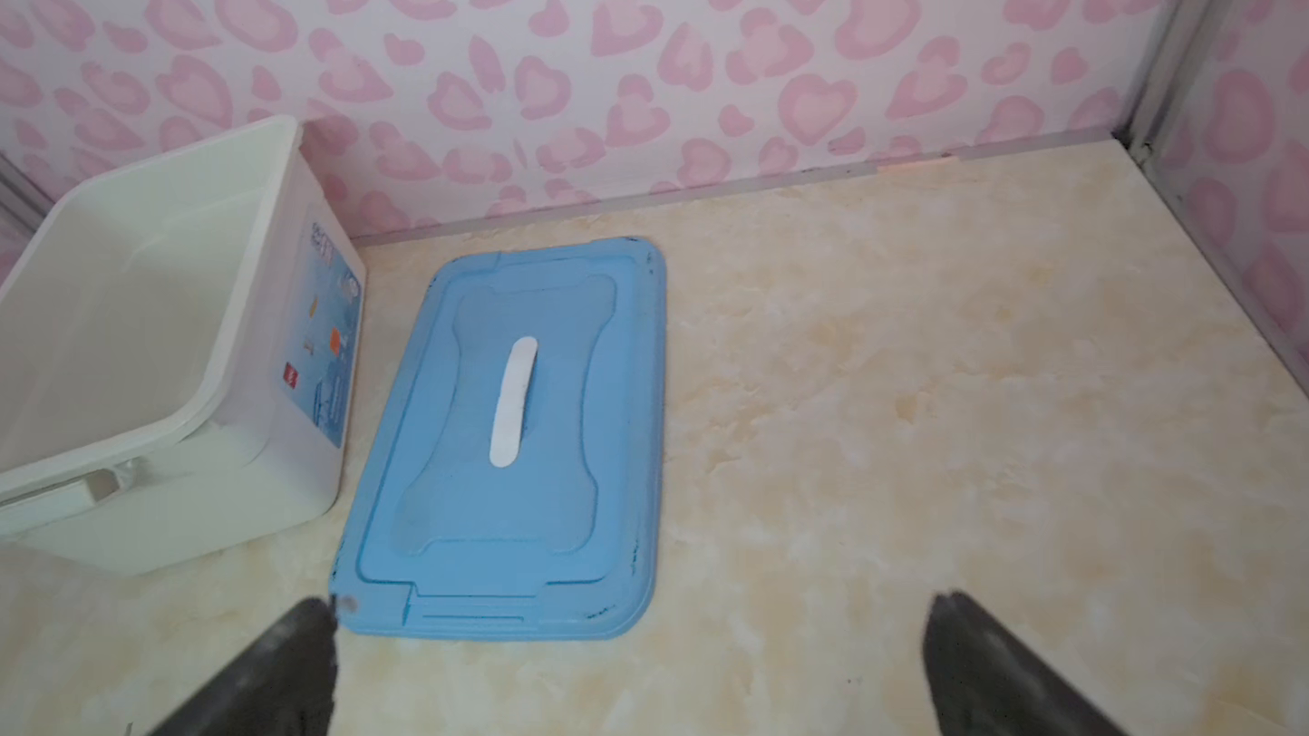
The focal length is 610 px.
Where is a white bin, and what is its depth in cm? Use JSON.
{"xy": [164, 384], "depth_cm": 58.5}
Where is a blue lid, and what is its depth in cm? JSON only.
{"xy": [484, 550], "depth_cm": 43.3}
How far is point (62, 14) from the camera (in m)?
0.570
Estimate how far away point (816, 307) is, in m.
0.515
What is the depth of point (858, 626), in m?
0.366
